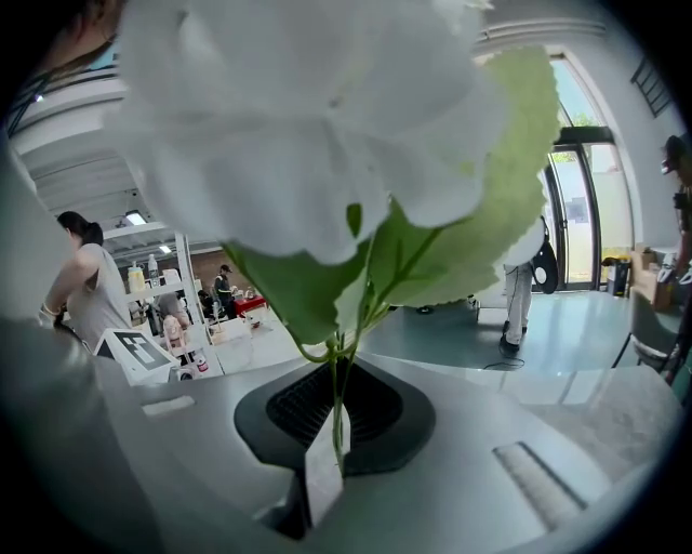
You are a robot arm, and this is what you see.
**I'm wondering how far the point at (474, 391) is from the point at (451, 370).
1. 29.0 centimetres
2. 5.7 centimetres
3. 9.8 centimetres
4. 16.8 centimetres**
3.

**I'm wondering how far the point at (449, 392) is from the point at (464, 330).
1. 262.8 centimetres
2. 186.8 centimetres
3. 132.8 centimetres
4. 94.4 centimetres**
2.

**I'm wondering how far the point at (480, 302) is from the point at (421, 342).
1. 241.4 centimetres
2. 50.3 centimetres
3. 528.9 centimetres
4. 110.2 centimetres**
4.

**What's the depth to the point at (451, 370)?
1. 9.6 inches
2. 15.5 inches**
2.

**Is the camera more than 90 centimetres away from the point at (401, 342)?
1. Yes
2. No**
1.

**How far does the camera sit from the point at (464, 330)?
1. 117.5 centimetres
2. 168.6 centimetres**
2.

